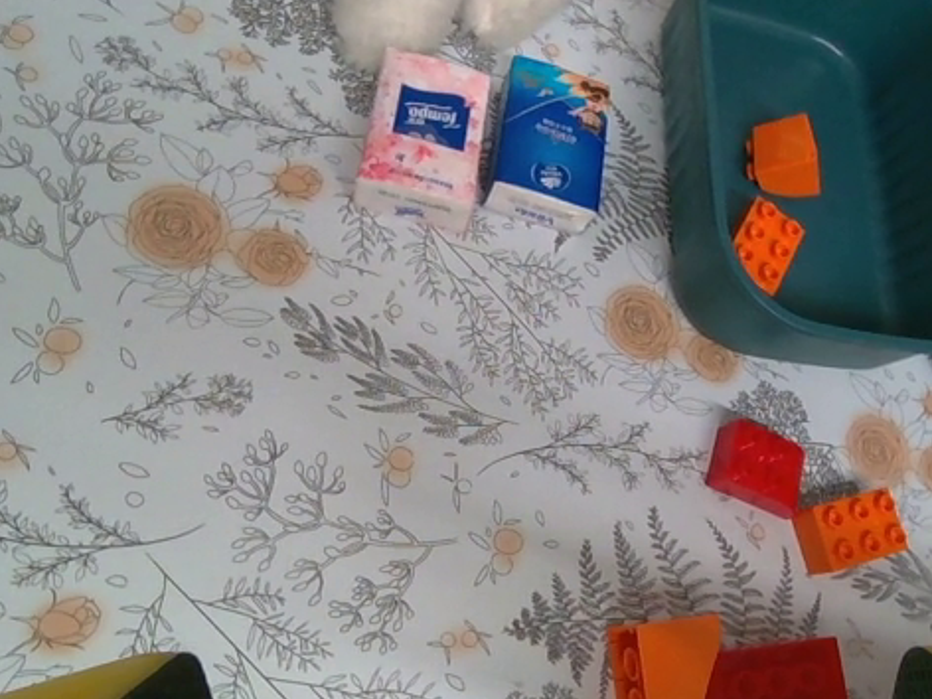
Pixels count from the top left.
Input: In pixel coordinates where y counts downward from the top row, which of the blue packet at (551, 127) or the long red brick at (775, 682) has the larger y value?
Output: the long red brick
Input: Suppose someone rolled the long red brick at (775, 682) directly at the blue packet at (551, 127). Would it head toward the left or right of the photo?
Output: left
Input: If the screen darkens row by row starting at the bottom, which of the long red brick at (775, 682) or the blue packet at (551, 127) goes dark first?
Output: the long red brick
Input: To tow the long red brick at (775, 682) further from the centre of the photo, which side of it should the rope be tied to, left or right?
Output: right
